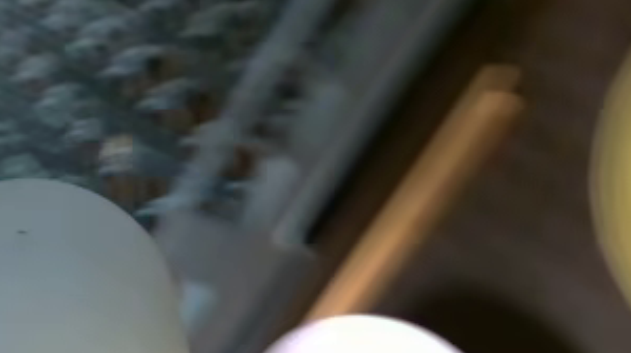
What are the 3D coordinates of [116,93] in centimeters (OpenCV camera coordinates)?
(-13.7, -5.7, 45.7)

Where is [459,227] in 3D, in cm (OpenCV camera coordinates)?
(6.2, 2.3, 31.9)

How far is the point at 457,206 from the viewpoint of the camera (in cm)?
32.2

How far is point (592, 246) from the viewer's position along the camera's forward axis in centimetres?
28.8

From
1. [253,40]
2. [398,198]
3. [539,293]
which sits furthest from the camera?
[253,40]

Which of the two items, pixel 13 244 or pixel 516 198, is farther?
pixel 516 198

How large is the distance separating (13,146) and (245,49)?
0.694ft

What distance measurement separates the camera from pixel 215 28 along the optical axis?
0.422 meters

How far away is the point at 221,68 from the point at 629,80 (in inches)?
8.44

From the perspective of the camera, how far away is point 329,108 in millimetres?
304

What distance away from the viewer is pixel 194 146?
40.7 cm

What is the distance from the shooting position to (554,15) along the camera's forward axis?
324mm

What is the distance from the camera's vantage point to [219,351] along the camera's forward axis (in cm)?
33.7

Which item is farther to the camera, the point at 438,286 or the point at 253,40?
the point at 253,40

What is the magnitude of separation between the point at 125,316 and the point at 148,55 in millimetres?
387

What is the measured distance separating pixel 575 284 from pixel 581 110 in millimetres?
73

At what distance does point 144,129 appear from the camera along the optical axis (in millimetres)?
435

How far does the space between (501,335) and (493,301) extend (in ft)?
0.047

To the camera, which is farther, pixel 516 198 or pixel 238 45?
pixel 238 45

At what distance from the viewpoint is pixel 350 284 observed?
334 millimetres

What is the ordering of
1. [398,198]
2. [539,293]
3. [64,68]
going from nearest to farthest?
[539,293]
[398,198]
[64,68]

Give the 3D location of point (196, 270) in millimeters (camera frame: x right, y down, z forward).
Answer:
(-54, 42, 300)

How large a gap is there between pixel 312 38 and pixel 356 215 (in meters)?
0.096
